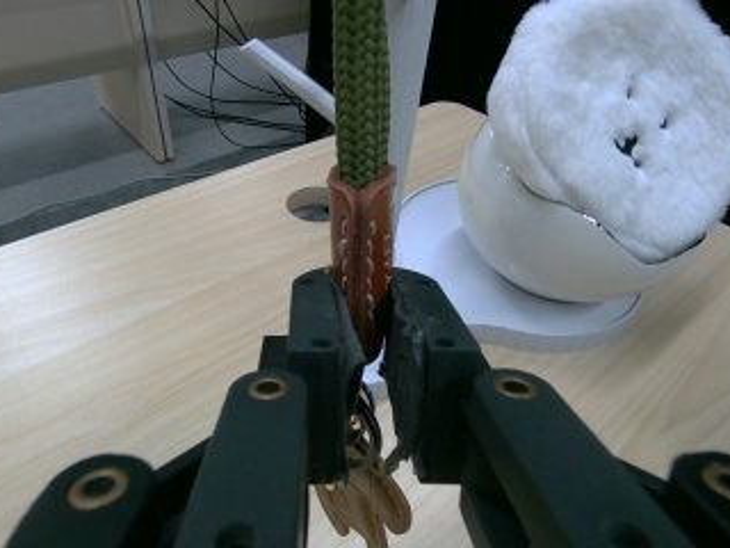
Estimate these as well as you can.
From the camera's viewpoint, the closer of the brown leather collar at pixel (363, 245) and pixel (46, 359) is the brown leather collar at pixel (363, 245).
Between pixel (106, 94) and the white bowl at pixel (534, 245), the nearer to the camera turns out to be the white bowl at pixel (534, 245).
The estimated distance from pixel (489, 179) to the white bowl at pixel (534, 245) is 4.1cm.
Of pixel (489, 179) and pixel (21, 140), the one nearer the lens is pixel (489, 179).
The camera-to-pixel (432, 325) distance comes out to 8.2cm.
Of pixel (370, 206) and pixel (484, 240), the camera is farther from pixel (484, 240).
